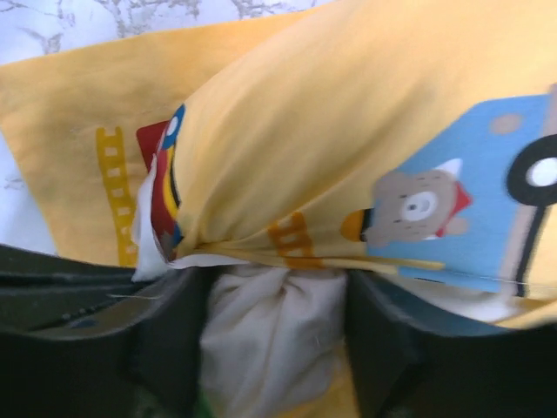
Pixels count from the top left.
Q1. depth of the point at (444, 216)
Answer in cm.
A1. Around 9.8 cm

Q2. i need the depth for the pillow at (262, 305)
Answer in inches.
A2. Around 4.6 in

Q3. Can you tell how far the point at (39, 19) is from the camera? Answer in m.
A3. Around 0.157 m

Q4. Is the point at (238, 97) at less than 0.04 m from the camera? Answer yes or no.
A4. No

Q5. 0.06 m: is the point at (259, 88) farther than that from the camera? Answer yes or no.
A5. Yes

